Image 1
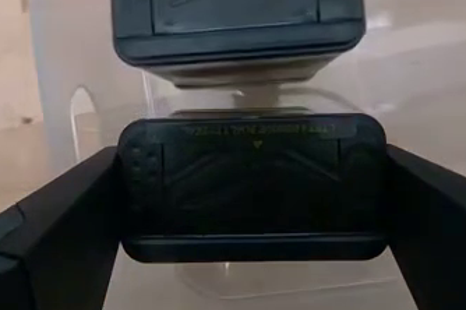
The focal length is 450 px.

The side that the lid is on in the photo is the left.
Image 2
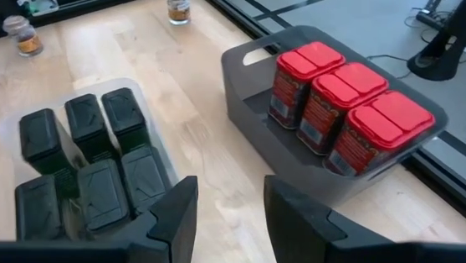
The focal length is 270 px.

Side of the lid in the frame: right.
